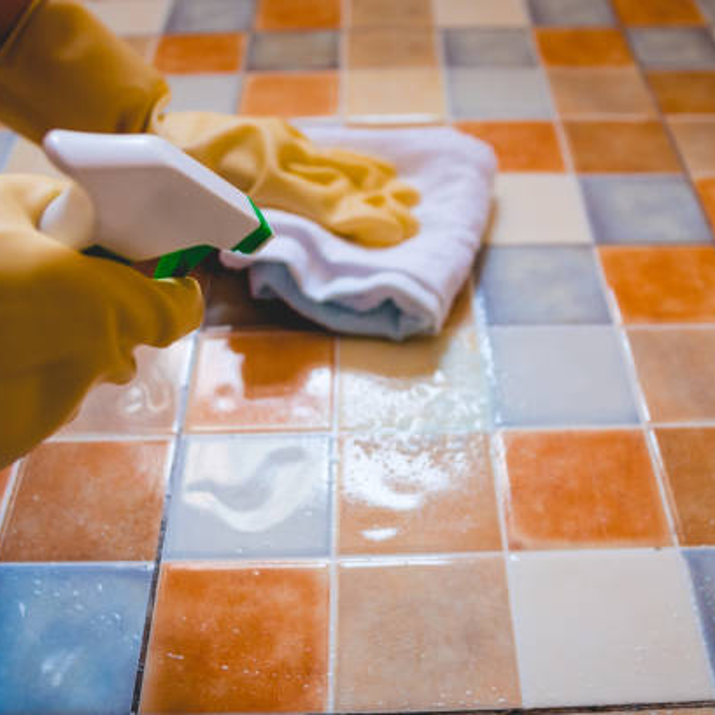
Side to side, the width of the ceramic tile at <607, 628> is about 109 millimeters.
Measured point to point, the ceramic tile at <607, 628> and the white cleaning cloth at <393, 270> are 257 millimeters apart.
